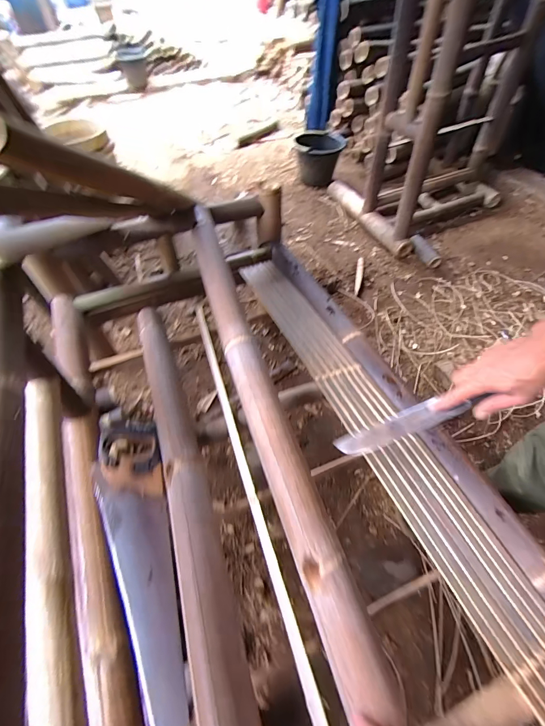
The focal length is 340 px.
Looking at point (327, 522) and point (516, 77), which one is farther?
point (516, 77)

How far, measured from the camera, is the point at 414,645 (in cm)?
71.0

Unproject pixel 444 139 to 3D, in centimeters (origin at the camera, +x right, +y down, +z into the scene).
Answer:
(88.9, -115.8, 175.5)

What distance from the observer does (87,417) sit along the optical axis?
670mm

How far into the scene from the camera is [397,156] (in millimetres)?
1808

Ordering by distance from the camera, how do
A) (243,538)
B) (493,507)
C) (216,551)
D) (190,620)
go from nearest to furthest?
1. (190,620)
2. (216,551)
3. (493,507)
4. (243,538)

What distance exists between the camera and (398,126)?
1.298m

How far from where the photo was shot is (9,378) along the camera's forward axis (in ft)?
1.415

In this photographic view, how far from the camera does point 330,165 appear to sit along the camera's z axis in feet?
5.772

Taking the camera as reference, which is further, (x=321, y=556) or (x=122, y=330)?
(x=122, y=330)

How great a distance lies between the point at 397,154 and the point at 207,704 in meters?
2.178

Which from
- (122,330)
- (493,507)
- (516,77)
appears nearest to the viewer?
(493,507)

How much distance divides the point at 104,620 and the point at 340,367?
59.0 cm

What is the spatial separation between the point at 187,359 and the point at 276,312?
0.442 meters

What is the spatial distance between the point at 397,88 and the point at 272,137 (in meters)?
1.018

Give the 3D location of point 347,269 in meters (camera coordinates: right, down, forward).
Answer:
(0.325, -0.406, 1.471)

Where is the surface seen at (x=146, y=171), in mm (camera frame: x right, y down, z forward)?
(-754, -1144, 2031)

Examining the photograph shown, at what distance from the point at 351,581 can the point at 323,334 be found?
497 millimetres

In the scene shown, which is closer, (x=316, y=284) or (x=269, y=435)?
(x=269, y=435)

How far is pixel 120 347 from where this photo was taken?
1.191 metres

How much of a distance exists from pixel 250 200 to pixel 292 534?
0.836 meters

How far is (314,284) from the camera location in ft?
3.013

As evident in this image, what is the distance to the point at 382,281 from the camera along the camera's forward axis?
4.687ft
